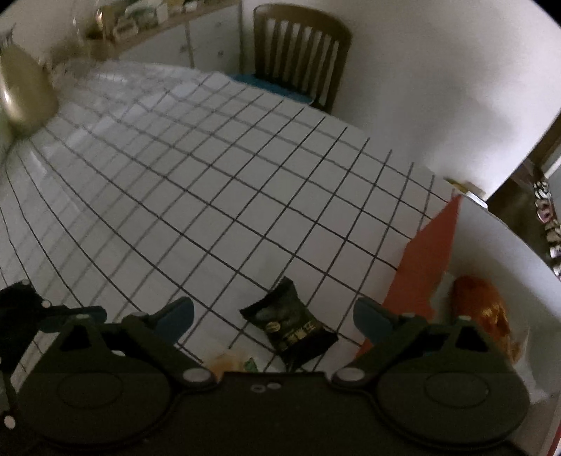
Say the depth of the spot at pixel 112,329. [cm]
About 7 cm from the camera.
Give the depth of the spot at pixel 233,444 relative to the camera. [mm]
36 mm or so.
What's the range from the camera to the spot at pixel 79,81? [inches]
It's roughly 18 in from the lens.
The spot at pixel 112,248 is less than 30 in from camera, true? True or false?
true
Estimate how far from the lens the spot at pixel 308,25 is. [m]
It's roughly 0.69 m from the lens.
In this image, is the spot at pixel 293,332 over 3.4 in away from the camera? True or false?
true
